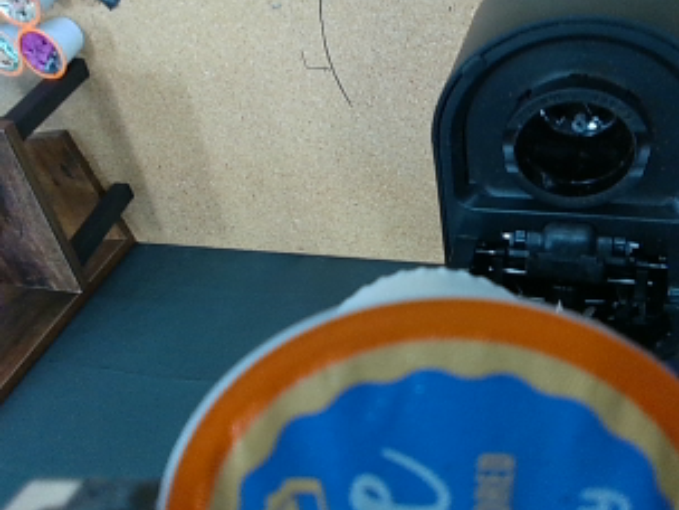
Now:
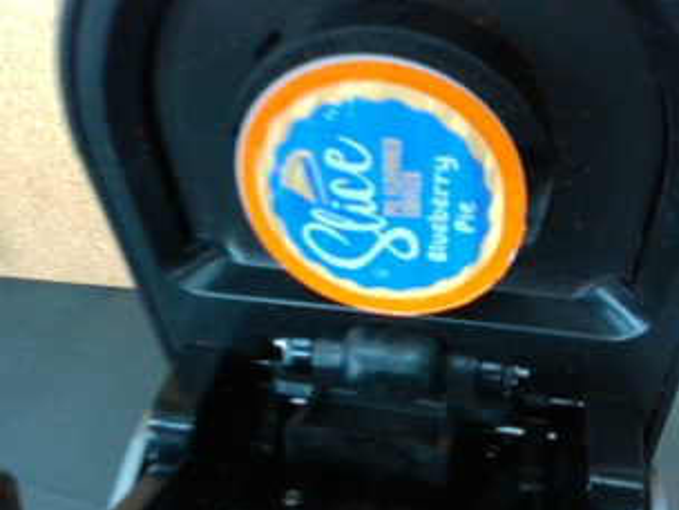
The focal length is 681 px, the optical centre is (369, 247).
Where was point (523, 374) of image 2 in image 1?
[635, 246]
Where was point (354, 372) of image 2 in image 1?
[548, 245]
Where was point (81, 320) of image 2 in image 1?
[281, 274]
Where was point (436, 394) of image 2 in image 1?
[591, 254]
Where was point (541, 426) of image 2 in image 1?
[644, 274]
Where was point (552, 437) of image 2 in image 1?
[650, 283]
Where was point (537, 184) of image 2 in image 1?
[643, 149]
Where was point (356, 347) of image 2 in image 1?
[550, 233]
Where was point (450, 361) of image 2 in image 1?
[598, 239]
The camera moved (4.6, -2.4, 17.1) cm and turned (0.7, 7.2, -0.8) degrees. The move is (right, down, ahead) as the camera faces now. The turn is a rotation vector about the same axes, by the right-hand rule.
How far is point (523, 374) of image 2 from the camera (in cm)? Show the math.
Same point in image 1: (635, 246)
Lens distortion: small
Without the rotation = (635, 246) rotated by (-0.7, -7.2, 0.8) degrees = (540, 257)
Shift in y = 257 - 374 = -117 px
Pixels from centre = 257 - 247 = 10 px
Depth = (focal length * move down - pixels from centre * move ahead) / shift = (681 * (-2.4) - 10 * 17.1) / (-117) = (-1634.4 - 171) / (-117) = -1805.4 / (-117) = 15.4 cm
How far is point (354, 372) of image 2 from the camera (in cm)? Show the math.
Same point in image 1: (548, 245)
Lens distortion: small
Without the rotation = (548, 245) rotated by (-0.7, -7.2, 0.8) degrees = (459, 255)
Shift in y = 255 - 372 = -117 px
Pixels from centre = 255 - 247 = 8 px
Depth = (focal length * move down - pixels from centre * move ahead) / shift = (681 * (-2.4) - 8 * 17.1) / (-117) = (-1634.4 - 136.8) / (-117) = -1771.2 / (-117) = 15.1 cm
